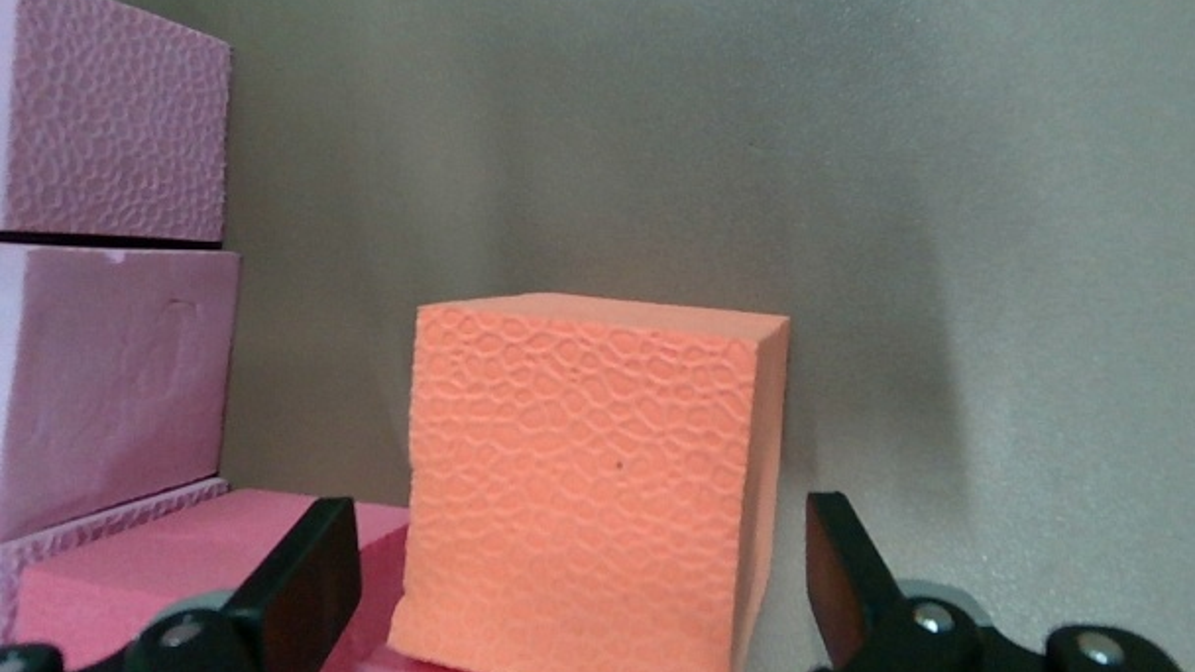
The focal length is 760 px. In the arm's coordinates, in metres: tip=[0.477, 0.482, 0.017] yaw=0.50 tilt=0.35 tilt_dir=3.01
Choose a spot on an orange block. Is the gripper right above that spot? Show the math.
Orange block: pixel (590, 502)
Spot straight below the gripper: (583, 505)
Gap right in the image ~ 0.017 m
Gap up in the image ~ 0.012 m
Image right, in the arm's axes = (cos(yaw), sin(yaw)) = (cos(0.50), sin(0.50)) = (0.878, 0.479)
Image up, in the arm's axes = (-sin(yaw), cos(yaw)) = (-0.479, 0.878)
Move = gap right * image right + gap up * image up = 0.017 * (0.878, 0.479) + 0.012 * (-0.479, 0.878) = (0.009, 0.019) m
Target = tip + move = (0.477, 0.482) + (0.009, 0.019) = (0.486, 0.501) m
Distance to move = sqrt(0.009**2 + 0.019**2) = 0.021 m
Lined up (within 0.02 m)? 0.021 >= 0.02, so no
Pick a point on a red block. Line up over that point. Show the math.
Red block: pixel (215, 562)
Spot straight below the gripper: (583, 505)
Gap right in the image ~ -0.074 m
Gap up in the image ~ -0.011 m
Image right, in the arm's axes = (cos(yaw), sin(yaw)) = (cos(0.50), sin(0.50)) = (0.878, 0.479)
Image up, in the arm's axes = (-sin(yaw), cos(yaw)) = (-0.479, 0.878)
Move = gap right * image right + gap up * image up = -0.074 * (0.878, 0.479) + (-0.011) * (-0.479, 0.878) = (-0.060, -0.045) m
Target = tip + move = (0.477, 0.482) + (-0.060, -0.045) = (0.417, 0.437) m
Distance to move = sqrt((-0.060)**2 + (-0.045)**2) = 0.075 m
Lined up before moving (within 0.02 m)? 0.075 >= 0.02, so no
